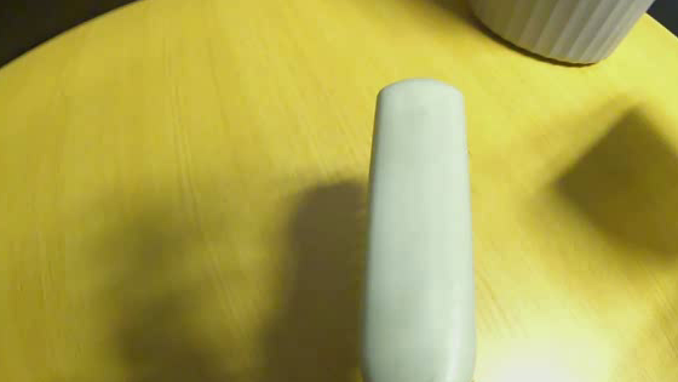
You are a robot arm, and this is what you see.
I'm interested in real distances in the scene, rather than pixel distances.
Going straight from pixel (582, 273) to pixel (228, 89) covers 236 millimetres.
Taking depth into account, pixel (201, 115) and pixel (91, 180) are 82 millimetres apart.
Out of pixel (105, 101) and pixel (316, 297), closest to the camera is pixel (316, 297).
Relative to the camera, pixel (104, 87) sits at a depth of 239 millimetres.
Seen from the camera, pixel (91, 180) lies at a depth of 201 millimetres.
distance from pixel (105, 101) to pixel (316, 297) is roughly 211 millimetres
